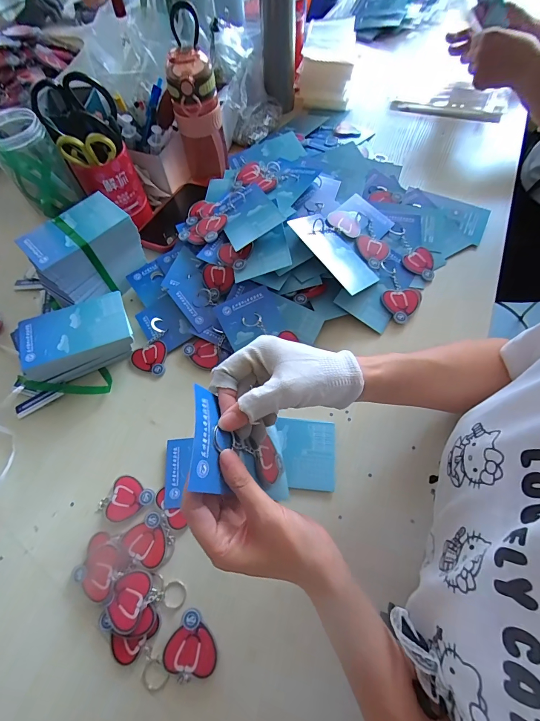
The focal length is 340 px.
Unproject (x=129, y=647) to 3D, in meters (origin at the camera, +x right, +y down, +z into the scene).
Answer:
(-0.136, 0.277, 0.315)

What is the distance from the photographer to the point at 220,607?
1.105 ft

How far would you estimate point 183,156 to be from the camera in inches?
24.73

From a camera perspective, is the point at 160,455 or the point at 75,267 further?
the point at 75,267

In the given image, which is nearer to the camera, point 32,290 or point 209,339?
point 209,339

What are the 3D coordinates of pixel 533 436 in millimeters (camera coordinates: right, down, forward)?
(176, 51, 234)

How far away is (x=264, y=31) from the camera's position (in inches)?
27.22

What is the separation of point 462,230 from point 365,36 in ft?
2.750

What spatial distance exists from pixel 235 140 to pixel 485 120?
0.515 metres

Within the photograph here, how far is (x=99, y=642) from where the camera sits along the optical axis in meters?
0.318

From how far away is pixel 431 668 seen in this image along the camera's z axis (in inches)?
9.04

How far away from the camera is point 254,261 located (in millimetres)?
471

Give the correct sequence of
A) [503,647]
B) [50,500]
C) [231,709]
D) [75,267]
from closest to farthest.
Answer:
[503,647]
[231,709]
[50,500]
[75,267]

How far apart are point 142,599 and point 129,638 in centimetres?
3.4

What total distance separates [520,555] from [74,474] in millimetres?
433

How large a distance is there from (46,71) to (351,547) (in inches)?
33.89

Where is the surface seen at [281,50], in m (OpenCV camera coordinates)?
(0.021, -0.635, 0.719)

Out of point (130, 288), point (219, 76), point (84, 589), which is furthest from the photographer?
point (219, 76)

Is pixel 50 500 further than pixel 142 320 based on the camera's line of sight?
No

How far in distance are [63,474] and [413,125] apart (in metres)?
0.907

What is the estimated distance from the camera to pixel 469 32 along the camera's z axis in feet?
2.593

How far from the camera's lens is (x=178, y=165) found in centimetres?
63.6

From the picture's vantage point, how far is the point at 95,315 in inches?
17.41
